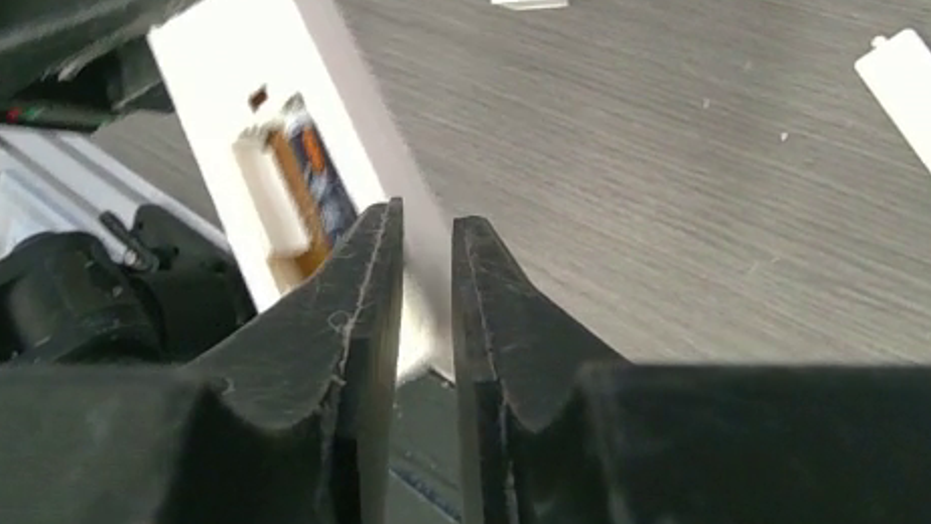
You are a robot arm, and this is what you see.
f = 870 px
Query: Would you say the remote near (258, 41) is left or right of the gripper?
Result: left
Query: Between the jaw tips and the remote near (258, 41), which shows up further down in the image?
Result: the jaw tips
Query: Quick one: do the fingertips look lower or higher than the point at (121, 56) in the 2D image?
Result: lower
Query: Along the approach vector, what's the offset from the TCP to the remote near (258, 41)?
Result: ~1.6 inches
